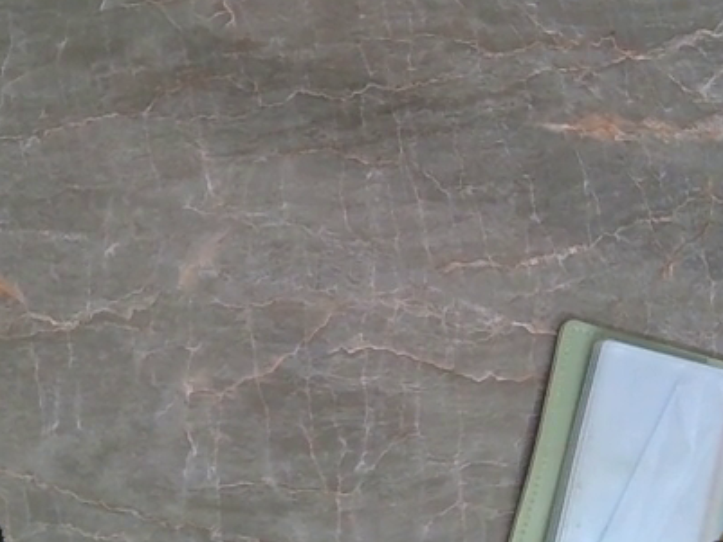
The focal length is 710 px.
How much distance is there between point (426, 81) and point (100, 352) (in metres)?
0.160

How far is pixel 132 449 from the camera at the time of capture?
0.827ft

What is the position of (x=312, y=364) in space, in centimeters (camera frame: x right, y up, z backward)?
(-1.8, -3.5, -26.2)

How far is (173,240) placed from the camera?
262mm

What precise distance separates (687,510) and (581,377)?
0.202 ft

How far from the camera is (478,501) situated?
0.262 metres

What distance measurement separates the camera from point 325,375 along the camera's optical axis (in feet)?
0.858

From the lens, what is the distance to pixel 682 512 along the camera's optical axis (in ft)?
0.852

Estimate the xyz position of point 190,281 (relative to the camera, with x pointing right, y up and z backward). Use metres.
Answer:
(-0.063, -0.004, -0.261)

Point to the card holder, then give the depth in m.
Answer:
(716, 487), 0.262 m

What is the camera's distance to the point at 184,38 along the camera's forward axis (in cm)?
27.0

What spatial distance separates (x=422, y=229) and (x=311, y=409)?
8.0cm

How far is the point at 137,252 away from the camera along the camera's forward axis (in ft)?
0.853

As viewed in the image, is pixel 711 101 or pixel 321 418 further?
pixel 711 101

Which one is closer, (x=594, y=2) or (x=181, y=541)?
(x=181, y=541)

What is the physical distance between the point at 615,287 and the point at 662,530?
0.092 meters

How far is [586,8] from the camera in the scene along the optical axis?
0.941 feet

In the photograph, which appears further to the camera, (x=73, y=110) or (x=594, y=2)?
(x=594, y=2)
